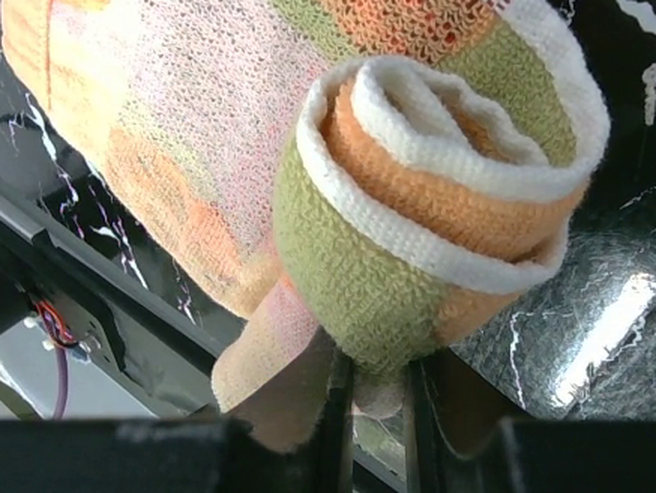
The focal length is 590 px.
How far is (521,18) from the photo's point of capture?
9.1 cm

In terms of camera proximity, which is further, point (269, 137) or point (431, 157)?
point (269, 137)

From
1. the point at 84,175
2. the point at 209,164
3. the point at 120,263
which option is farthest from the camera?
the point at 120,263

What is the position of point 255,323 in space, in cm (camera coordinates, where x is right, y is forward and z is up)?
(-1.9, 16.3, -2.1)

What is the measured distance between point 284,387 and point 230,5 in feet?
0.267

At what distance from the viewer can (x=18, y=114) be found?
0.922 ft

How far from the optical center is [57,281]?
14.59 inches

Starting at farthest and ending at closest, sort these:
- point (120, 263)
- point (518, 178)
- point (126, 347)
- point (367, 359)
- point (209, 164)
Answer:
point (126, 347) → point (120, 263) → point (209, 164) → point (367, 359) → point (518, 178)

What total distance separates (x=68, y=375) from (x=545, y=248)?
50.0cm

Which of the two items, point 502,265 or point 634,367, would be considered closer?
point 502,265

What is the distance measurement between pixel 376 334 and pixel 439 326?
1.1 centimetres

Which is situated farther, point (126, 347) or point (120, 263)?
point (126, 347)

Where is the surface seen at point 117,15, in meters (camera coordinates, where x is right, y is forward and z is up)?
(-0.051, 0.149, 0.057)

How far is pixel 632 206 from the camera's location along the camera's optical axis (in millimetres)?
109

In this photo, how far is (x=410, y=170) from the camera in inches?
3.36

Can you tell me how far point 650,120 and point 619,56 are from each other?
1.3cm

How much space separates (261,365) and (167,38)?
0.084m

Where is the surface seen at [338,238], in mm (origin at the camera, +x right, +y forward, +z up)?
(2, 95, 1)

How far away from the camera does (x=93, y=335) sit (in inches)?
15.22

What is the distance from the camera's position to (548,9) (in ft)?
0.295

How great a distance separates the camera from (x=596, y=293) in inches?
5.01

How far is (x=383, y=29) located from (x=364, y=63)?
17mm

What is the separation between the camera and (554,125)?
0.089 meters
